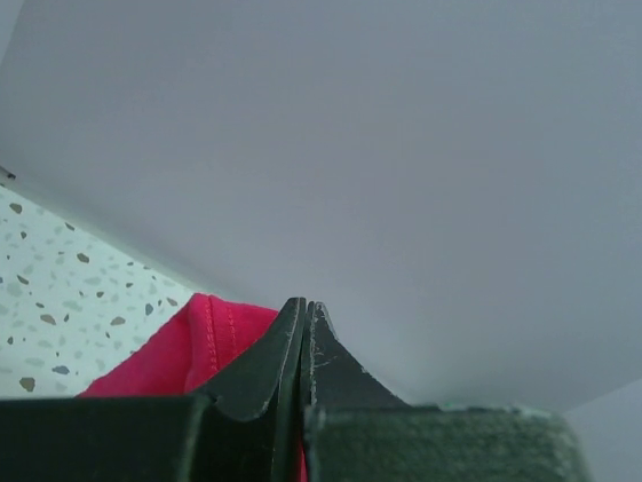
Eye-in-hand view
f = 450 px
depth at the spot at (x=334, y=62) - 53.0 cm
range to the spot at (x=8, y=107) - 61.5 cm
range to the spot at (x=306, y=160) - 61.9 cm
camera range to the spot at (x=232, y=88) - 56.5 cm
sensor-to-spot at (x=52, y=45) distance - 55.2 cm
